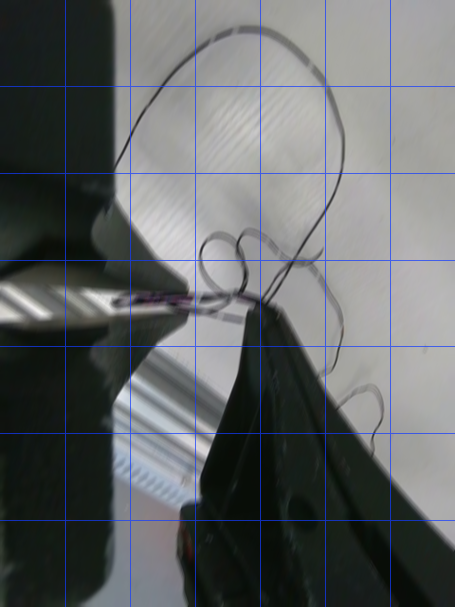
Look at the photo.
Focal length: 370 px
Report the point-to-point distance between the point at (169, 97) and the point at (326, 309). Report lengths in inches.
7.2 inches
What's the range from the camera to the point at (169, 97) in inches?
8.4 inches
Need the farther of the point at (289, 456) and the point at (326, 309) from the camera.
the point at (326, 309)
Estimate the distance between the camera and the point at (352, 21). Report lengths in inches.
7.6 inches
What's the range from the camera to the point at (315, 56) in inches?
7.9 inches
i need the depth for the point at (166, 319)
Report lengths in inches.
4.6 inches
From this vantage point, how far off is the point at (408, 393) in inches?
13.2 inches
